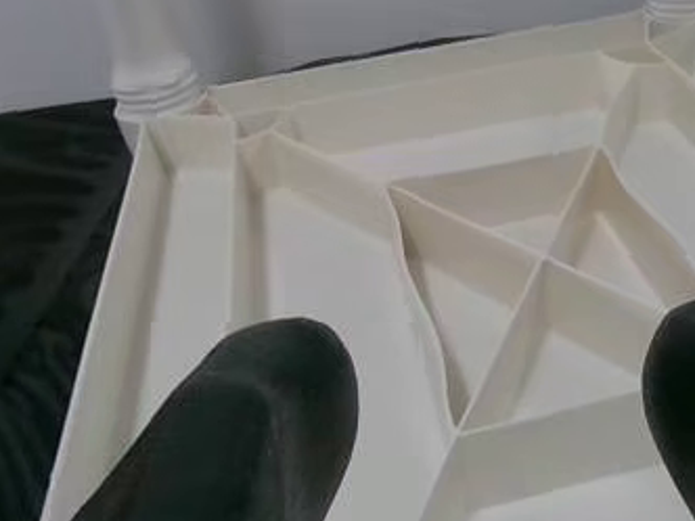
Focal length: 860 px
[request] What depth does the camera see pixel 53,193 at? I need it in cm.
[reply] 48.2 cm
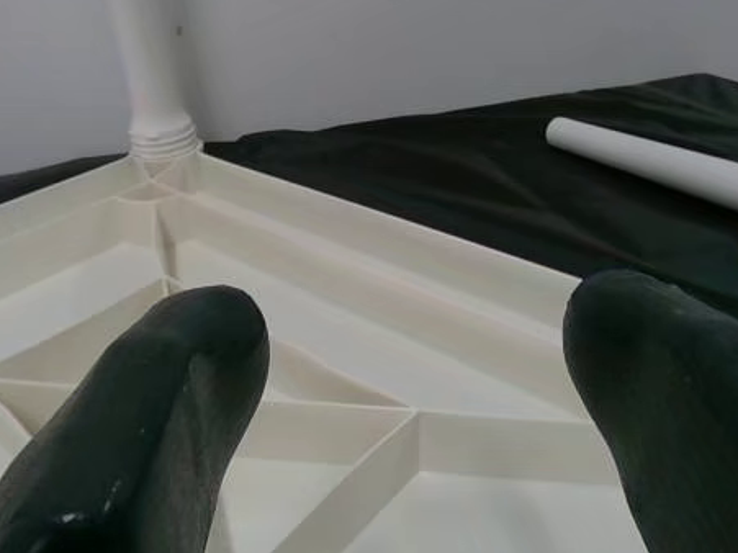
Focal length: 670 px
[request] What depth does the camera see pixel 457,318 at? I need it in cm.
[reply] 32.3 cm
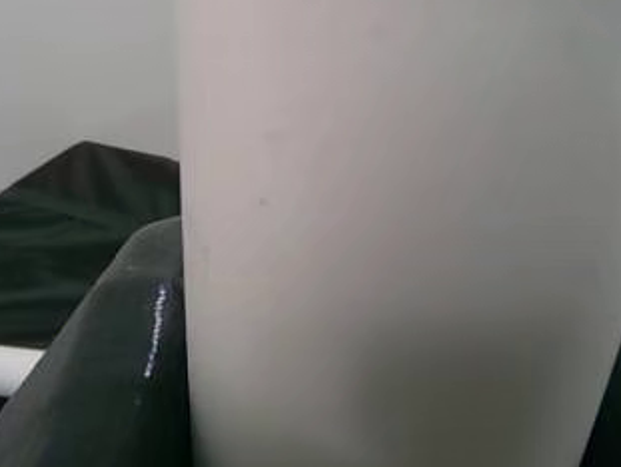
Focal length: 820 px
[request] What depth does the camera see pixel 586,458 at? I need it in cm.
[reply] 6.4 cm
